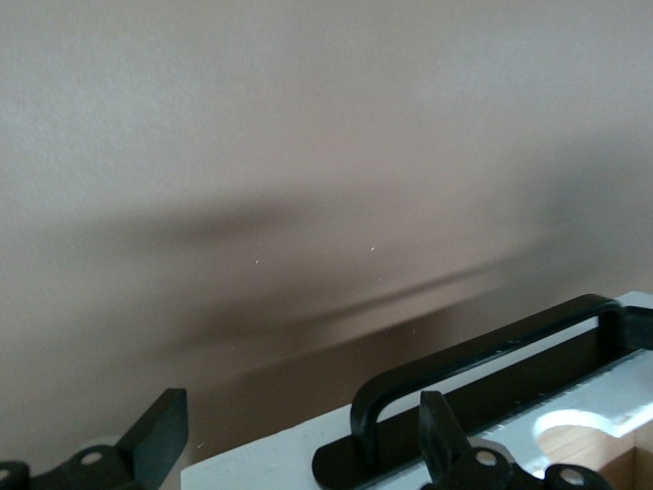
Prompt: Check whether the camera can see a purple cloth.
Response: no

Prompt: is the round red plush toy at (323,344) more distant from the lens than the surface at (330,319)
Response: can't see any round red plush toy

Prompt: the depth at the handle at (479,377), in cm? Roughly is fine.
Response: 21 cm

